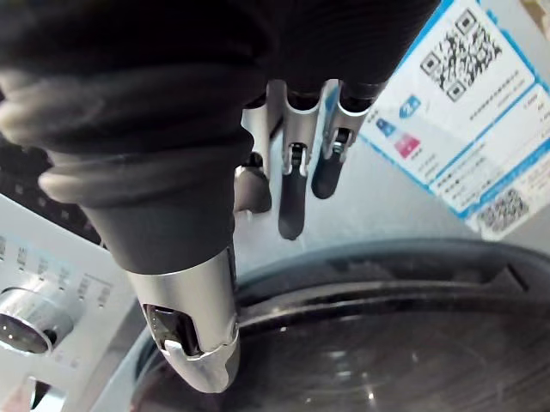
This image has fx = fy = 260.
The range from the camera to the spot at pixel 320,21 is 5 centimetres.
The range from the camera to the spot at pixel 201,172 is 5 centimetres.
The range from the camera to the spot at pixel 189,344 is 7 centimetres.
The range from the camera to the spot at pixel 217,288 is 6 centimetres.
The range from the camera to the spot at pixel 40,70 is 4 centimetres.
The range from the camera to the spot at pixel 537,269 is 12 centimetres.
